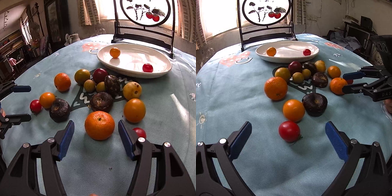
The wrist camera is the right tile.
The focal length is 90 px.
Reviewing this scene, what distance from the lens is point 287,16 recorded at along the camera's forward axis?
28.81 inches

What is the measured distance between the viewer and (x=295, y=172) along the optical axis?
3.80 inches

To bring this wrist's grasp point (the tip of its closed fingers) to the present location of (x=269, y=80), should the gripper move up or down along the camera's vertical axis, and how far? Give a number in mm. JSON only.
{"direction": "up", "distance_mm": 64}

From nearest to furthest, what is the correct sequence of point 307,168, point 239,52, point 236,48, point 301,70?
point 307,168 < point 301,70 < point 239,52 < point 236,48

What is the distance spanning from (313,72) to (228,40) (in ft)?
3.831

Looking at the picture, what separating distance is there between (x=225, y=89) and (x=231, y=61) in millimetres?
195

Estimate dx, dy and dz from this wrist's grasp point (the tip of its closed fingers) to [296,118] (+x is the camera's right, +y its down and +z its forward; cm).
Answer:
(1.2, -0.1, 0.8)

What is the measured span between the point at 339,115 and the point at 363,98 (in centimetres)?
10.6

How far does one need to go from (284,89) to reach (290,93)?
0.111ft

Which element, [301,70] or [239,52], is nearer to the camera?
[301,70]

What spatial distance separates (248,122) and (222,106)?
12.5cm

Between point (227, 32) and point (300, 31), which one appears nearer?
point (227, 32)

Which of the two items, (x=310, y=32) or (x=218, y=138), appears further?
(x=310, y=32)

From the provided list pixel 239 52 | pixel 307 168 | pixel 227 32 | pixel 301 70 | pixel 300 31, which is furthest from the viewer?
pixel 300 31

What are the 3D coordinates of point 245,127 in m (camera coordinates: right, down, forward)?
(-0.054, 0.034, 0.090)

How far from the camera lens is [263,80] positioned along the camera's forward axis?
228mm

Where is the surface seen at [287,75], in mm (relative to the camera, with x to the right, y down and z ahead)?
(-15, -52, 209)

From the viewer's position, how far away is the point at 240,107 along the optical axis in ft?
0.546

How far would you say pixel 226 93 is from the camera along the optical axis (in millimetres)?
189

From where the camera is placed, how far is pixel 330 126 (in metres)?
0.099

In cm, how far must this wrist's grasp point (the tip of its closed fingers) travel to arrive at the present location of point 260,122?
5.3

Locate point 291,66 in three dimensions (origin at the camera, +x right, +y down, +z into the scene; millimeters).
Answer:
(-5, -80, 230)

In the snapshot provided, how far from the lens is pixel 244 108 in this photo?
0.541 ft

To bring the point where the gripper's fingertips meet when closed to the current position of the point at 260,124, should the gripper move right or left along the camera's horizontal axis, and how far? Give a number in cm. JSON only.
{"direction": "left", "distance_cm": 4.9}

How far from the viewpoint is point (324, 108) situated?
15.9cm

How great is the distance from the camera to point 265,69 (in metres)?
0.262

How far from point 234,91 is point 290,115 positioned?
15.7 centimetres
